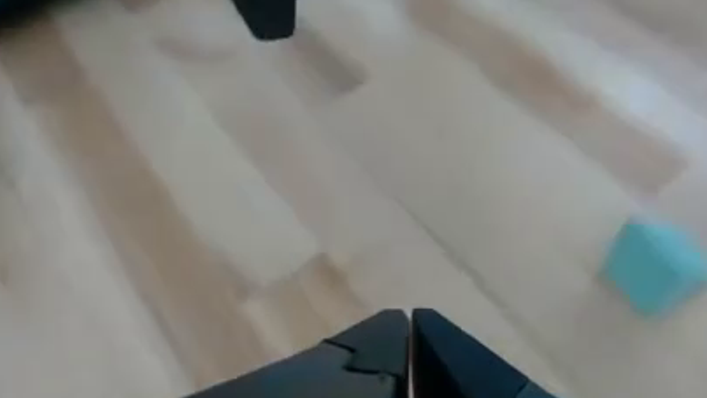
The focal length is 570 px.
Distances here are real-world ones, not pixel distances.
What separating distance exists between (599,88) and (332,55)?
153mm

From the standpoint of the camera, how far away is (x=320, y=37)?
1.176ft

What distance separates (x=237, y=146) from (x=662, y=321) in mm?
220

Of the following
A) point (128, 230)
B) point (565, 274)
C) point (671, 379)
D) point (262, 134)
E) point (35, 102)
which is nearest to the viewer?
point (671, 379)

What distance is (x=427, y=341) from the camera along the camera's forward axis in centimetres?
8.7

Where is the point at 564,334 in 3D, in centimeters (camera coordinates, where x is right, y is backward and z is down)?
(8.7, -23.1, 5.6)

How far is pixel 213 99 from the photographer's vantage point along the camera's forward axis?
0.33 m

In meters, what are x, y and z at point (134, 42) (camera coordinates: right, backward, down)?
(-0.140, -0.370, -0.099)

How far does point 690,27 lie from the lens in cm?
33.9

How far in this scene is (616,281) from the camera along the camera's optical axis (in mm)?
244

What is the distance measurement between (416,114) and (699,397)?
186mm

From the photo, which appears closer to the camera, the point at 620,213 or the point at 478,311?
the point at 478,311

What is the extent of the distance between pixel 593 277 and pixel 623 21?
183 mm

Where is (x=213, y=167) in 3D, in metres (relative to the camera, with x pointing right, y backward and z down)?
(-0.074, -0.302, -0.016)

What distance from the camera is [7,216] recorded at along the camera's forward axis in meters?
0.29

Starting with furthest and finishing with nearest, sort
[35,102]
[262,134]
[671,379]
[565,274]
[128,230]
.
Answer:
[35,102]
[262,134]
[128,230]
[565,274]
[671,379]

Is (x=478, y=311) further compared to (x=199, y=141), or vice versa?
(x=199, y=141)

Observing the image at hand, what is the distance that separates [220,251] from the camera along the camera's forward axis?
269 millimetres

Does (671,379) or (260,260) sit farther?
(260,260)

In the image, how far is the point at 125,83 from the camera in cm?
34.7

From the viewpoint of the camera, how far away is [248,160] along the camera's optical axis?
0.30 meters

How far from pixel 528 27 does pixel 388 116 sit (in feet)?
0.36

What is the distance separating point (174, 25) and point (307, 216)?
0.18 m
